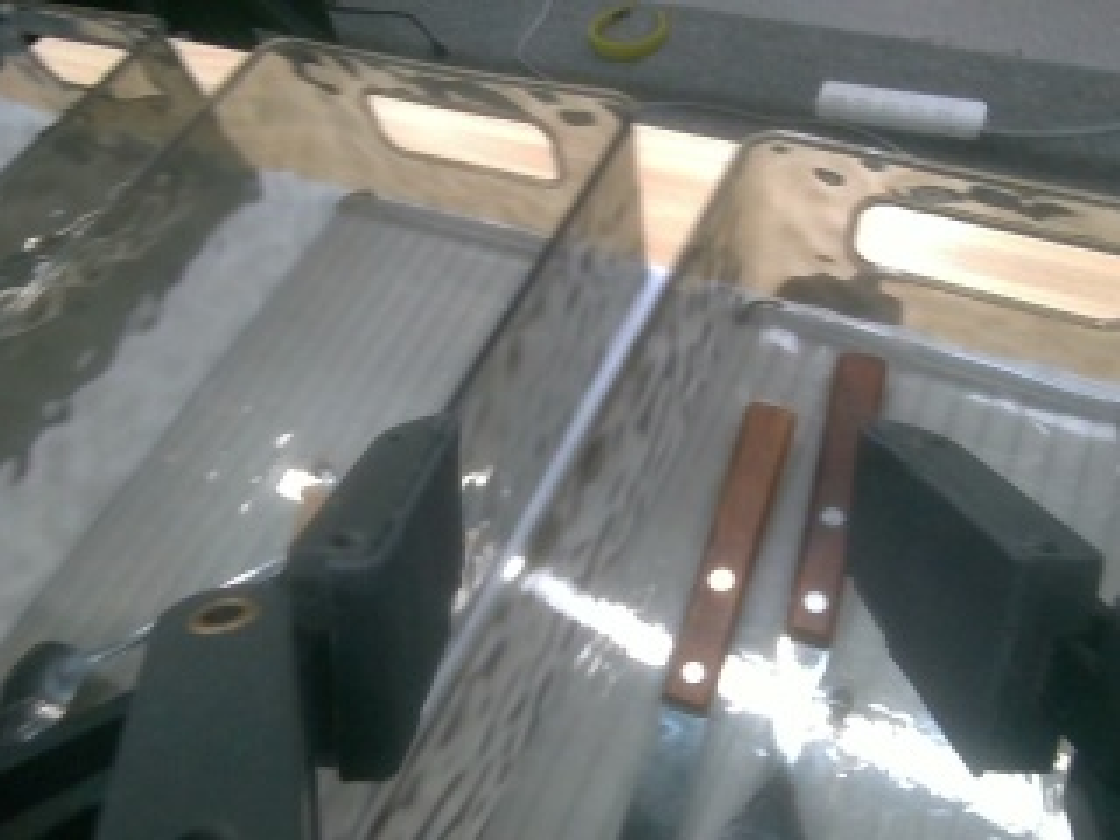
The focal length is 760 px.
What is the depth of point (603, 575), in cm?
22.6
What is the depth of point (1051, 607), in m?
0.066
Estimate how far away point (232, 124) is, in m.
0.283
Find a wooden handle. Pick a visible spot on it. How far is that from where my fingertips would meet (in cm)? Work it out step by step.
Where the fingertips would meet: pixel (647, 464), depth ≈ 11.2 cm
Wooden handle: pixel (750, 484), depth ≈ 23.8 cm
Forward = object depth - fingertip depth = 23.8 - 11.2 = 12.6 cm
Right of the fingertips ≈ 4.2 cm
Down from the fingertips ≈ 1.4 cm
Total distance = √(forward² + right² + down²) = √(12.6² + 4.2² + 1.4²) = 13.4 cm
